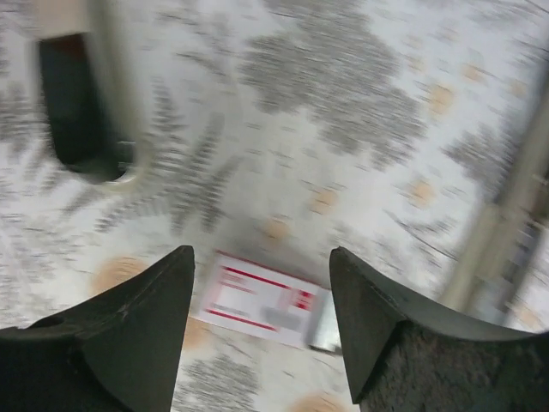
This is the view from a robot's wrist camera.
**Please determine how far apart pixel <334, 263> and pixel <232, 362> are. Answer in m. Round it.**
I get 0.12m.

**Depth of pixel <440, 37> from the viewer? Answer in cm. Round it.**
The camera is 23cm from pixel <440, 37>.

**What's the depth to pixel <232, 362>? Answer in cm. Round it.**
Pixel <232, 362> sits about 23cm away.

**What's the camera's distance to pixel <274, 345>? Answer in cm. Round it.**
23cm.

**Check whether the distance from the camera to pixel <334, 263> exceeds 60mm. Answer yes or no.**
yes

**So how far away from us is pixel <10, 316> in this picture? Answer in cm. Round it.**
Close to 21cm.

